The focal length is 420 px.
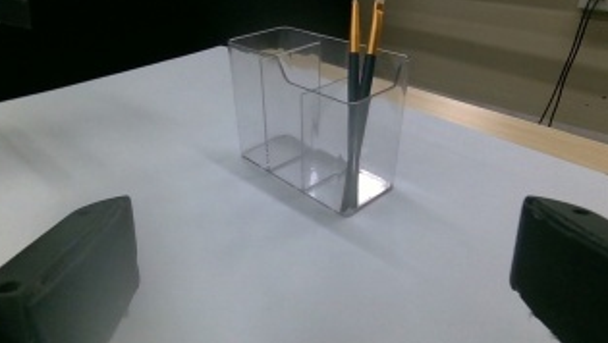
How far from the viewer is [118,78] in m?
0.556

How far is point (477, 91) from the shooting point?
5.031 ft

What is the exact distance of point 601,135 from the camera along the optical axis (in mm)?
1340

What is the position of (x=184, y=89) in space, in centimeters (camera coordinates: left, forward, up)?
(14.7, 51.2, 10.0)

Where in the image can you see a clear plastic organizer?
(315, 118)

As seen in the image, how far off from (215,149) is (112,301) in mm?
317

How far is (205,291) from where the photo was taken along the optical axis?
0.776ft

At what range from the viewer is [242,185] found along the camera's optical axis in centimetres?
32.9

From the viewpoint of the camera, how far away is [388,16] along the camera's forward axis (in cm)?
166.3

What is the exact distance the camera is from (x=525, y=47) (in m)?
1.371

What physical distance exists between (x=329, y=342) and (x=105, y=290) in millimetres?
163

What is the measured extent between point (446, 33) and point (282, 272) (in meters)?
1.490

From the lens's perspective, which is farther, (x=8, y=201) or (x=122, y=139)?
(x=122, y=139)

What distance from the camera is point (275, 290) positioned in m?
0.238

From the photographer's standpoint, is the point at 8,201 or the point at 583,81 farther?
the point at 583,81

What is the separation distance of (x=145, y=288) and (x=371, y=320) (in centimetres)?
13.0

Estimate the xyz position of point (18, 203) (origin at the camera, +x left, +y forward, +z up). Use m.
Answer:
(0.222, 0.314, -0.025)
